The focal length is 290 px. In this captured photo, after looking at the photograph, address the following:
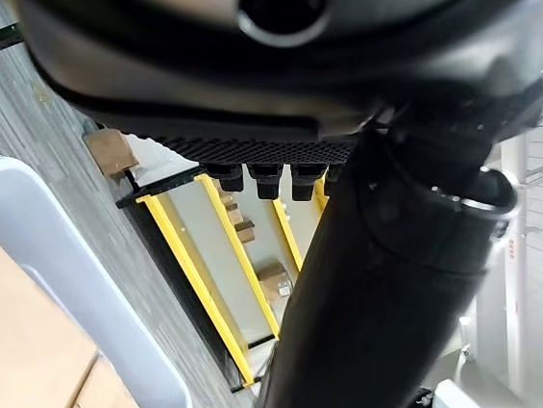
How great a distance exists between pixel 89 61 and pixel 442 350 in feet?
0.298

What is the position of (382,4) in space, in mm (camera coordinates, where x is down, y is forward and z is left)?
(-28, 41, -16)

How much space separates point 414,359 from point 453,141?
48mm

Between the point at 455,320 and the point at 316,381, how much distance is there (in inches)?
1.41

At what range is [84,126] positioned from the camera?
164.5 cm

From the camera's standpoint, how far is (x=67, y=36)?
0.157 ft

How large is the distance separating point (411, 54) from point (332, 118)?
0.055 feet

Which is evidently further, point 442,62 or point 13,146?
point 13,146

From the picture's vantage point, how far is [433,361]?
0.064 m

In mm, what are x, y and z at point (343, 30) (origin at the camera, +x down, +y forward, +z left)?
(-26, 44, -11)

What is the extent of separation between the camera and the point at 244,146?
0.084 metres

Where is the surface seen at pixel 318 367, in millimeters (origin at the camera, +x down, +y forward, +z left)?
(39, 68, -11)

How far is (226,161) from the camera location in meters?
0.101

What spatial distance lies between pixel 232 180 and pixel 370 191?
0.357 feet

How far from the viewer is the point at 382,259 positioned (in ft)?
0.196

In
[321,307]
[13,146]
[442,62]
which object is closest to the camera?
[442,62]

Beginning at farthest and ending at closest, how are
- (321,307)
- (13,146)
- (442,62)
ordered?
(13,146) > (321,307) > (442,62)

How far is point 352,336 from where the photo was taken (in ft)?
0.210

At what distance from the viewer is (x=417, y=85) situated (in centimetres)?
4.8

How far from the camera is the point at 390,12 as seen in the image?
42 mm

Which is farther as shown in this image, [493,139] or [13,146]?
[13,146]

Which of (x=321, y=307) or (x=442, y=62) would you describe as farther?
(x=321, y=307)
